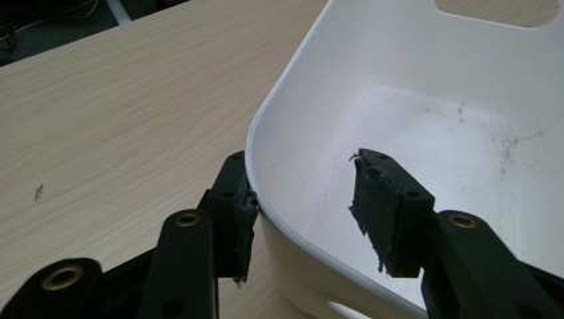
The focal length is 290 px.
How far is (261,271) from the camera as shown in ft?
0.686

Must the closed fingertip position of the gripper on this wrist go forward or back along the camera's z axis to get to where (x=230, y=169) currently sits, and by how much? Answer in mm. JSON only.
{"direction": "back", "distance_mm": 19}

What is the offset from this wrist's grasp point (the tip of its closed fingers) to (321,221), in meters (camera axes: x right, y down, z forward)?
(0.021, 0.041, 0.114)

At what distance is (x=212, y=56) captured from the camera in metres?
0.362

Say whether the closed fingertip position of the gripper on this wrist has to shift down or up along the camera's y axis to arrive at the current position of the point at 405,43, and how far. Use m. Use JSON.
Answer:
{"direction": "up", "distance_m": 0.123}

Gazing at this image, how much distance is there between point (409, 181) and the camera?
0.082 meters

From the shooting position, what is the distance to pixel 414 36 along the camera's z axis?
10.98 inches

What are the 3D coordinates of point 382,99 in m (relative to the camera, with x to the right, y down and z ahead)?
(0.106, -0.064, 0.304)

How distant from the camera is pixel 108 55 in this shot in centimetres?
36.6

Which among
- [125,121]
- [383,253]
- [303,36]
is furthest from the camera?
[303,36]

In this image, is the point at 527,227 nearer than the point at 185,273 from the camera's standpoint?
No

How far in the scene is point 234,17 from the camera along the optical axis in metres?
0.416

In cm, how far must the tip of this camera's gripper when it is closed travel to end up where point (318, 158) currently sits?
14.2

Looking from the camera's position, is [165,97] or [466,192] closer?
[466,192]

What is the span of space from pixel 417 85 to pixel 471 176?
0.109m

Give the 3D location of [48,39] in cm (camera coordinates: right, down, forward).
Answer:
(-117.7, -60.8, 144.3)

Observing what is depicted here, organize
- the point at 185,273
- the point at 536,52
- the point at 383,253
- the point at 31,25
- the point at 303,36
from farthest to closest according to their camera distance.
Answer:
the point at 31,25 > the point at 303,36 > the point at 536,52 > the point at 383,253 > the point at 185,273

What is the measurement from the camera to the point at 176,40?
38.4 centimetres

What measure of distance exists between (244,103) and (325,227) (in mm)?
162

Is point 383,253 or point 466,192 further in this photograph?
point 466,192

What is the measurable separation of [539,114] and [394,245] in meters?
0.271

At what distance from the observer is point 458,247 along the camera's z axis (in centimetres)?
6.0

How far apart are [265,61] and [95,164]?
216 millimetres

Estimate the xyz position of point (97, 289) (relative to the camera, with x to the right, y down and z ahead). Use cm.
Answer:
(-3.6, 2.6, 5.7)

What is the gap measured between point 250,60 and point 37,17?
1.832 m

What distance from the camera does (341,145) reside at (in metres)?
0.271

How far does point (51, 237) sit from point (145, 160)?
0.092m
